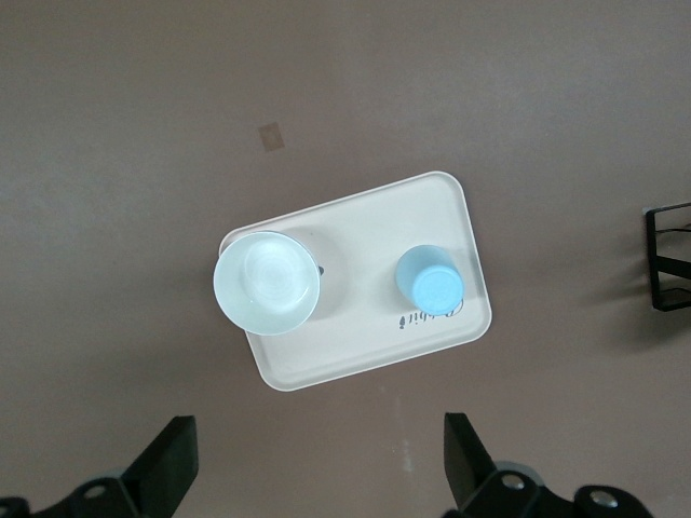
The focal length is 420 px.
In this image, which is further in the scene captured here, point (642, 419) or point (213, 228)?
point (642, 419)

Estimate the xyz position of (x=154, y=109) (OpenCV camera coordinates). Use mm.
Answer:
(-227, -181, 487)

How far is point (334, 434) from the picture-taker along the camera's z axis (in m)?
0.567

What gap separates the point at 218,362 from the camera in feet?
1.793

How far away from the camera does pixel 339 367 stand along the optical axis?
1.796 ft

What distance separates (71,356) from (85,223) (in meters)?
0.179

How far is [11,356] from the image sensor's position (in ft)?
1.784

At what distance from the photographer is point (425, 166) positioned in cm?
50.2

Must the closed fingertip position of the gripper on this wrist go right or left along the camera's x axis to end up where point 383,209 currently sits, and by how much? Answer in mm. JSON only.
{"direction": "right", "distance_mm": 53}

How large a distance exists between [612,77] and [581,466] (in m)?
0.511

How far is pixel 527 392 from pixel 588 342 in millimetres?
103

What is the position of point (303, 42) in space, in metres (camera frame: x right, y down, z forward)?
(-0.051, -0.252, 0.474)

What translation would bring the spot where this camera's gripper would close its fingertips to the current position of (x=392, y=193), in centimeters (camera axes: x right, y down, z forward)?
(6.3, -14.7, 34.2)

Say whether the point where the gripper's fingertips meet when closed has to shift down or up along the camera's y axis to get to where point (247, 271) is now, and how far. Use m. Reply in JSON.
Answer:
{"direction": "up", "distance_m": 0.053}

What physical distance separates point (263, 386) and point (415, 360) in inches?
7.97

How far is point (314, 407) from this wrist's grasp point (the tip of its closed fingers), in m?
0.418

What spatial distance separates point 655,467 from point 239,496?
58.4cm

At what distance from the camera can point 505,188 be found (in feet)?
1.663

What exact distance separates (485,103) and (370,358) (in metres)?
0.344

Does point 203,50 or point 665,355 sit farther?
point 665,355

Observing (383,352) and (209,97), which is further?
(383,352)

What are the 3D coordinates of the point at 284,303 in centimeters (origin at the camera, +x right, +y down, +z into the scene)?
(-7.9, 4.9, 51.6)

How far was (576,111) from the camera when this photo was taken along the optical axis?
49.0cm

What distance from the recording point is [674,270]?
1.611 ft

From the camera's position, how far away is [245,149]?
0.496 metres
